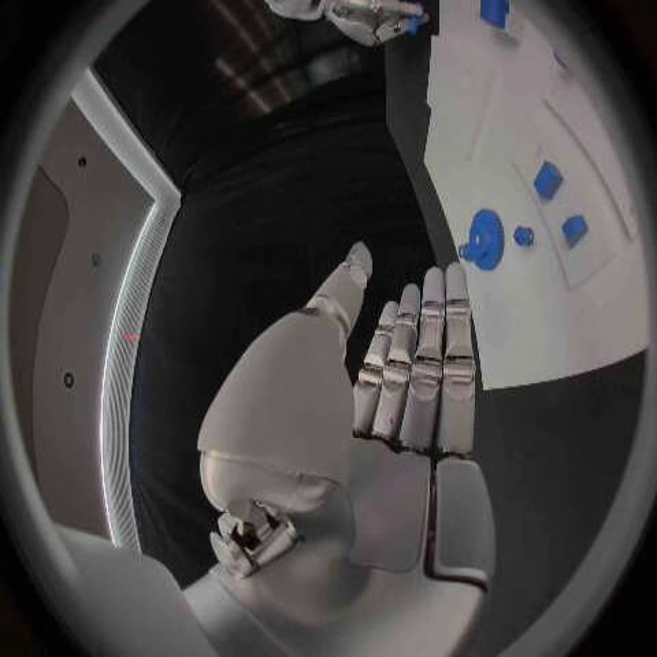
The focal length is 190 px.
Depth comparison between the spot at [169, 258] and the spot at [192, 383]: which is farther?
1) the spot at [169, 258] 2) the spot at [192, 383]
-> 1)
Depth comparison between the spot at [311, 148] and the spot at [344, 225]: which is farther?
1) the spot at [311, 148] 2) the spot at [344, 225]
-> 1)
Depth comparison between the spot at [240, 188] and the spot at [271, 237]: which is farther?
1) the spot at [240, 188] 2) the spot at [271, 237]
-> 1)
